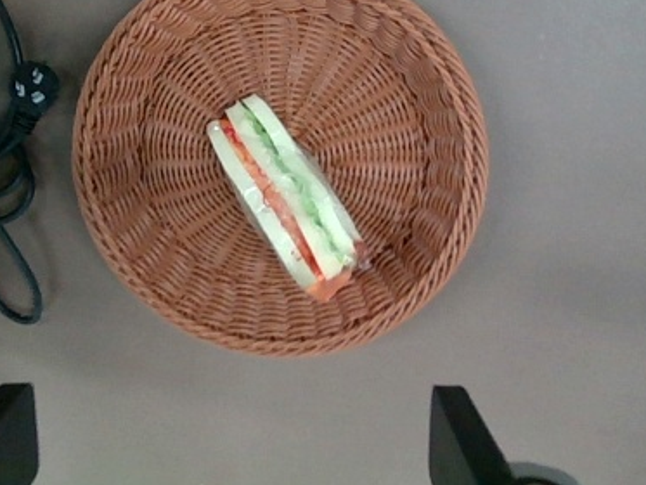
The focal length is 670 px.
Q1. Gripper-to-basket at (x=137, y=49) alignment offset, please. Measure in mm. No need to be exact. Count right and up as positive.
A1. (-91, 90)

Q2. What is the remaining forward travel for the fingers to reach the basket at (x=137, y=49)? Measure in mm. No need to be exact.
A2. 323

